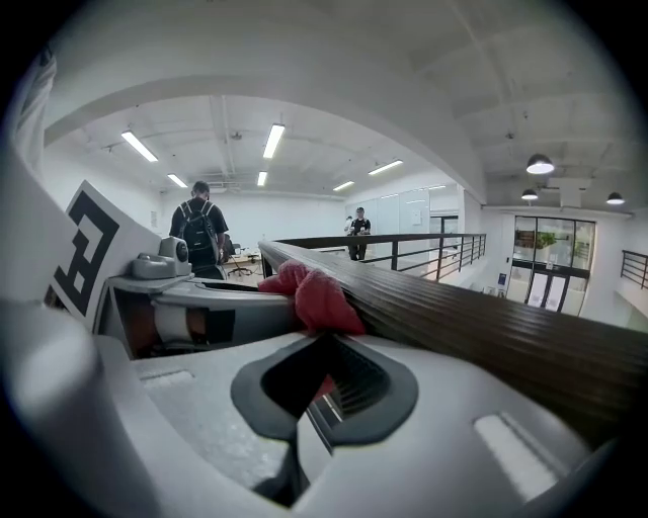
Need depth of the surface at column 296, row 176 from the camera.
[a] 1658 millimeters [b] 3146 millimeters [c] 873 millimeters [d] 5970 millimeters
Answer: [d]
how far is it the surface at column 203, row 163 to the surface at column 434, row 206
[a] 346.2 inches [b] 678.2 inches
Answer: [a]
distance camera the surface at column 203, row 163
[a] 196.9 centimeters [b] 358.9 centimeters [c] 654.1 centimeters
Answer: [b]
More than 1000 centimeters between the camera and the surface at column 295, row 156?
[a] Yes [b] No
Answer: [b]
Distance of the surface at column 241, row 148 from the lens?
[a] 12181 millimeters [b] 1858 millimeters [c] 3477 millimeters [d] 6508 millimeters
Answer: [c]
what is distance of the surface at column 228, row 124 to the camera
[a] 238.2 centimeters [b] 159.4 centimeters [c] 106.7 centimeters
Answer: [a]
